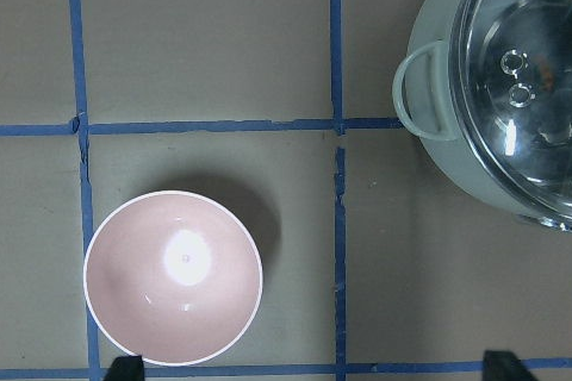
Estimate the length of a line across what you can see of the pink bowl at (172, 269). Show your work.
Actual size: about 14.9 cm
Opposite edges: (84, 278), (261, 278)
Apparent size = 261 - 84 = 177 px
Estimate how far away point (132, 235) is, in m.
0.499
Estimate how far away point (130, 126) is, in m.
0.516
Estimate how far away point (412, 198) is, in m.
0.523
